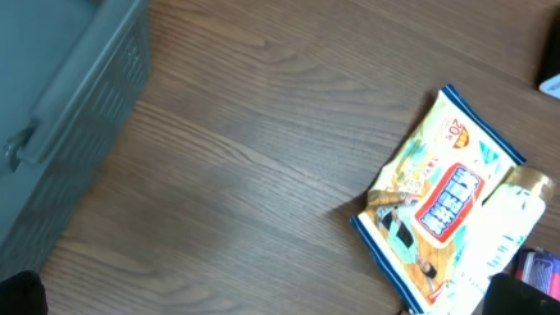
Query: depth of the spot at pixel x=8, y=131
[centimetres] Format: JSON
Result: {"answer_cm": 40.2}
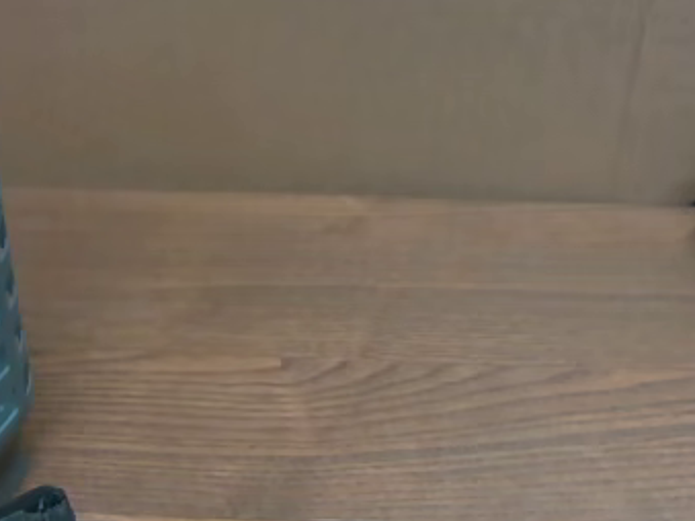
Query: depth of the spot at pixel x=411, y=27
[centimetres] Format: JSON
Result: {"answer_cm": 55.5}
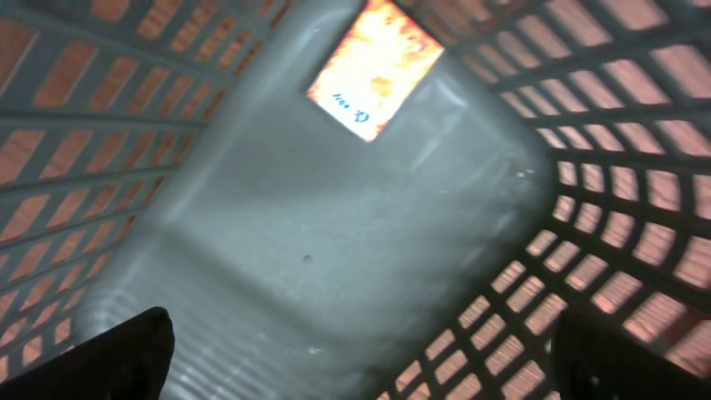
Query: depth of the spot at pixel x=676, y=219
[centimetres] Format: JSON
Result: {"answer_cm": 17.0}
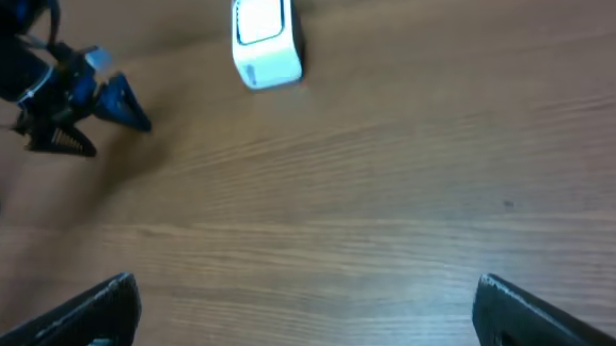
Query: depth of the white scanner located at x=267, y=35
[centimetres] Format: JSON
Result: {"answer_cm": 45.6}
